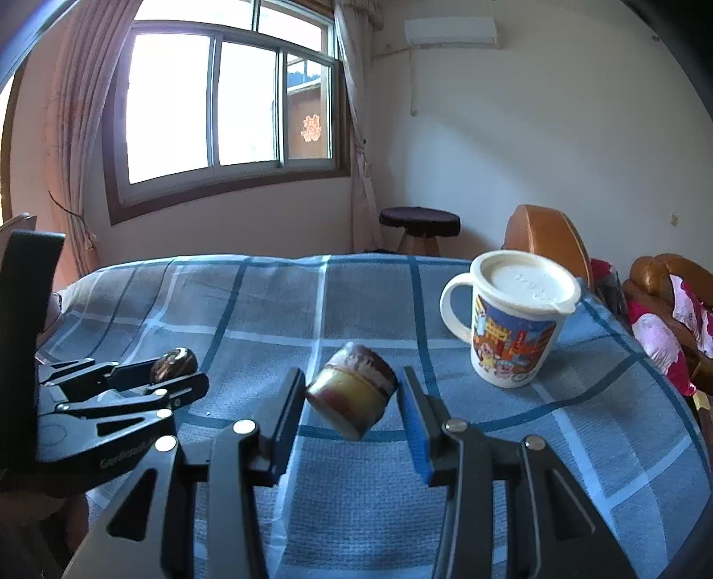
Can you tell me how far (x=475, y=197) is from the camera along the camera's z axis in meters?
1.973

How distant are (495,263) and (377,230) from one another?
7.433 ft

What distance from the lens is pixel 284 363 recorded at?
0.242 metres

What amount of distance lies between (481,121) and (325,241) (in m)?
1.663

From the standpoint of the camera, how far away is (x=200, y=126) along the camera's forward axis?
1.077m

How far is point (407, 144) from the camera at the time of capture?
207.4 centimetres

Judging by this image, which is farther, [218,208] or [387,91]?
[387,91]

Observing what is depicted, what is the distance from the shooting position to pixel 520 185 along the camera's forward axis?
1706 mm

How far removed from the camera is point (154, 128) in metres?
0.859

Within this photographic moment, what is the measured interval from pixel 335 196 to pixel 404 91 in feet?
3.935

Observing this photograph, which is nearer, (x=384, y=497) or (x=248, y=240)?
(x=384, y=497)

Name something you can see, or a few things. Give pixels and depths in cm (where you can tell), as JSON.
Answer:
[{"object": "dark stool", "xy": [418, 224], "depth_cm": 180.7}, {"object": "white mug", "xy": [508, 320], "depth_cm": 17.2}, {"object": "window", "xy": [223, 102]}]

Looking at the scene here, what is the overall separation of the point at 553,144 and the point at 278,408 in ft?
7.938

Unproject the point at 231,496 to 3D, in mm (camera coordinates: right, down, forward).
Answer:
(-27, 44, 47)

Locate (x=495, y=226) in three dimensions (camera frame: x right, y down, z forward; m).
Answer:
(1.234, -0.658, 1.976)

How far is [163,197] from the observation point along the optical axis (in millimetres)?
981

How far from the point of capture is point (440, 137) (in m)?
1.890

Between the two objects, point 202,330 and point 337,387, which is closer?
point 337,387
